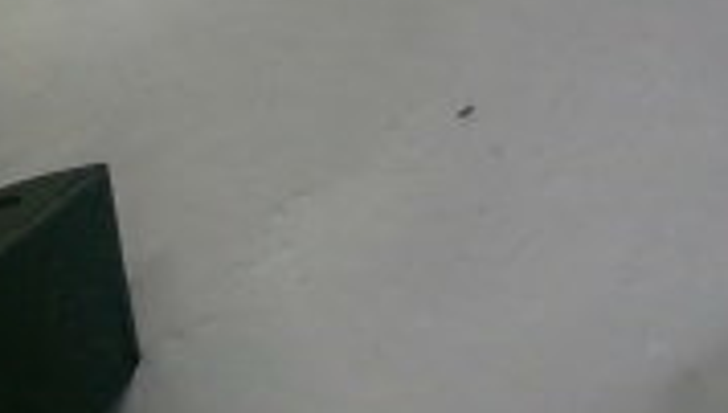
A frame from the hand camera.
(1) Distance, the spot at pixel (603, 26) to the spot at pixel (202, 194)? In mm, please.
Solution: ~54mm.
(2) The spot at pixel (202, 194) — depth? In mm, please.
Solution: ~108mm.
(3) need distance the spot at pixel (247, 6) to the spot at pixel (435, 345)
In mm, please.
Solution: ~52mm.
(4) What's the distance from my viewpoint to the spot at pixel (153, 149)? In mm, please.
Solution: ~111mm.
